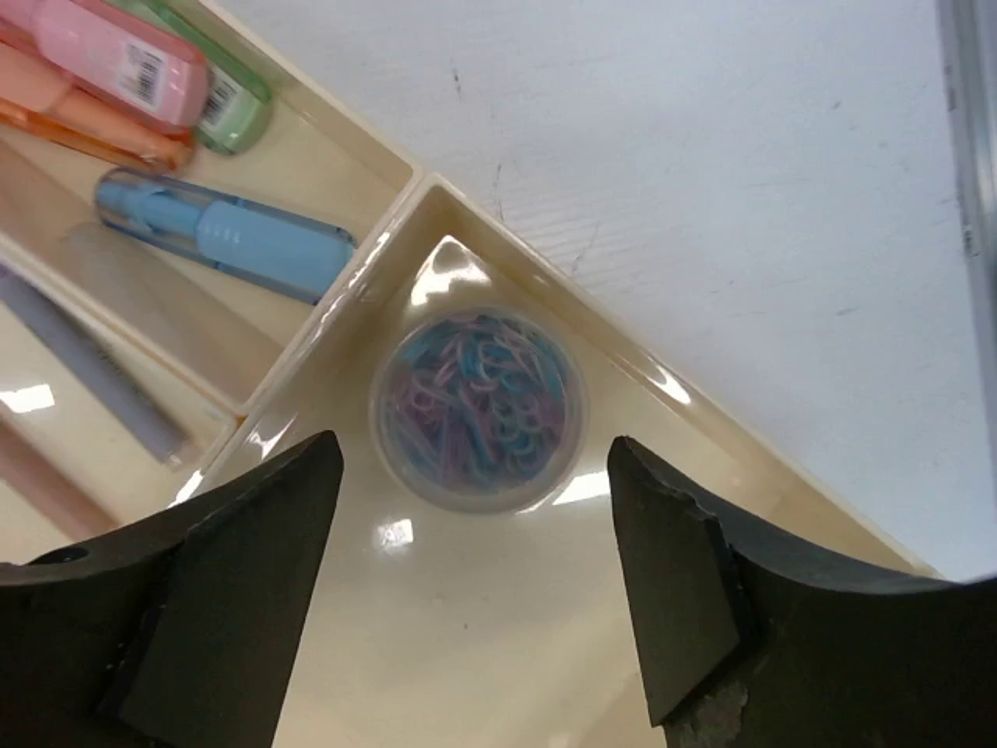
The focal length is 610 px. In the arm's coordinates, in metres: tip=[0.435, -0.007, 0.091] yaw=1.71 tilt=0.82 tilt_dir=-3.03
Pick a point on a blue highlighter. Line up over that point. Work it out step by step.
Blue highlighter: at (288, 253)
Going straight down, the gripper lands at: (474, 437)
Offset right in the picture ≈ -0.059 m
Offset up in the picture ≈ 0.054 m
Picture right, in the arm's axes = (cos(yaw), sin(yaw)) = (cos(1.71), sin(1.71)) = (-0.139, 0.990)
Picture up, in the arm's axes = (-sin(yaw), cos(yaw)) = (-0.990, -0.139)
Move = offset right × picture right + offset up × picture up = -0.059 × (-0.139, 0.990) + 0.054 × (-0.990, -0.139) = (-0.045, -0.066) m
Target = tip + move = (0.435, -0.007) + (-0.045, -0.066) = (0.390, -0.073) m
Distance to move = √((-0.045)² + (-0.066)²) = 0.080 m
Lined up before the move (within 0.02 m)? 0.080 ≥ 0.02, so no
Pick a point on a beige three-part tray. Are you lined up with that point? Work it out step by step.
Beige three-part tray: at (461, 630)
Going straight down, the gripper lands at: (474, 437)
Offset right in the picture ≈ -0.004 m
Offset up in the picture ≈ -0.080 m
Picture right, in the arm's axes = (cos(yaw), sin(yaw)) = (cos(1.71), sin(1.71)) = (-0.139, 0.990)
Picture up, in the arm's axes = (-sin(yaw), cos(yaw)) = (-0.990, -0.139)
Move = offset right × picture right + offset up × picture up = -0.004 × (-0.139, 0.990) + (-0.080) × (-0.990, -0.139) = (0.080, 0.007) m
Target = tip + move = (0.435, -0.007) + (0.080, 0.007) = (0.515, 0.000) m
Distance to move = √(0.080² + 0.007²) = 0.080 m
Lined up (within 0.02 m)? 0.080 ≥ 0.02, so no
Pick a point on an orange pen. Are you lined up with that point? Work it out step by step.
Orange pen: at (42, 105)
Going straight down, the gripper lands at: (474, 437)
Offset right in the picture ≈ -0.133 m
Offset up in the picture ≈ 0.096 m
Picture right, in the arm's axes = (cos(yaw), sin(yaw)) = (cos(1.71), sin(1.71)) = (-0.139, 0.990)
Picture up, in the arm's axes = (-sin(yaw), cos(yaw)) = (-0.990, -0.139)
Move = offset right × picture right + offset up × picture up = -0.133 × (-0.139, 0.990) + 0.096 × (-0.990, -0.139) = (-0.077, -0.145) m
Target = tip + move = (0.435, -0.007) + (-0.077, -0.145) = (0.358, -0.152) m
Distance to move = √((-0.077)² + (-0.145)²) = 0.164 m
Lined up (within 0.02 m)? 0.164 ≥ 0.02, so no
